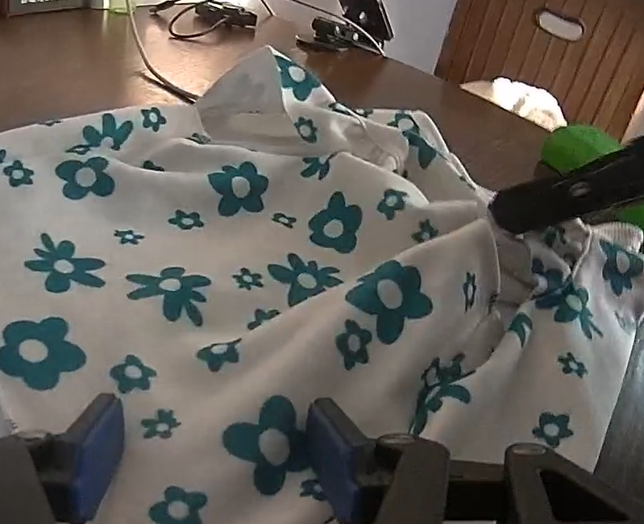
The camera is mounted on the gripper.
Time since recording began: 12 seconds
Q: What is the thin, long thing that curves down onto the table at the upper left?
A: A cable
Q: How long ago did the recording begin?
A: 12 seconds
Q: Estimate the camera's range to pixel [152, 254].
A: Pixel [152, 254] sits about 232 mm away.
Q: Which is nearer to us in this shot, the point at pixel [556, 42] or pixel [202, 245]?
A: The closer one is pixel [202, 245].
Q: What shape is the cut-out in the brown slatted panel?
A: Oval
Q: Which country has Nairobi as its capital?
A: Nairobi is the capital of Kenya.
Q: Camera-to-pixel [236, 97] range?
A: Around 318 mm.
Q: What depth would a depth sensor at the camera report for pixel [392, 206]?
A: Somewhere near 253 mm.
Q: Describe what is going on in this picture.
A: A white cloth item with a teal flower print lies crumpled on a dark brown table. Black gripper parts with blue pads reach in from the bottom, and another black arm reaches in from the right. Some cables, a green object and a brown slatted wooden surface are visible in the background.
